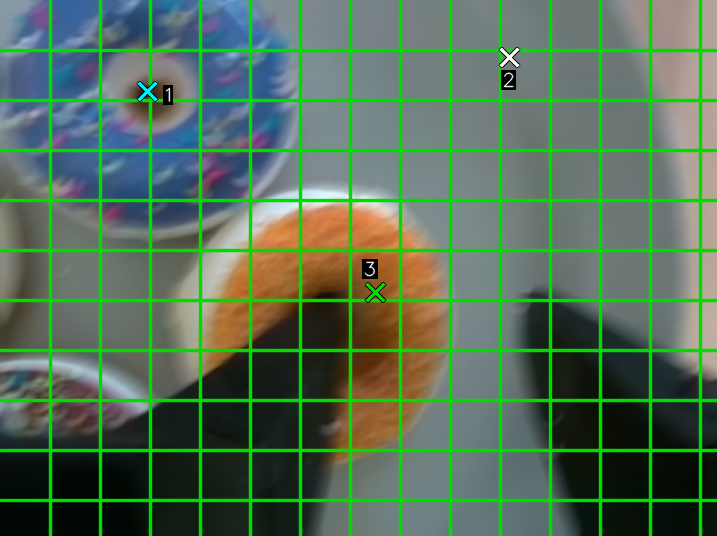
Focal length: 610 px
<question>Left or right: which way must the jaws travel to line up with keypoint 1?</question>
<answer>Left</answer>
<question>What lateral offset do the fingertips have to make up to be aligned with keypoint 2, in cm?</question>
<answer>Right: 2.2 cm</answer>
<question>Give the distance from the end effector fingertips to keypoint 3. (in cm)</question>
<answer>1.4 cm</answer>
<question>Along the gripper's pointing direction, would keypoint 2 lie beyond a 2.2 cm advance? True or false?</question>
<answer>True</answer>
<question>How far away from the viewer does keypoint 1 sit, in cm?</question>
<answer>10.3 cm</answer>
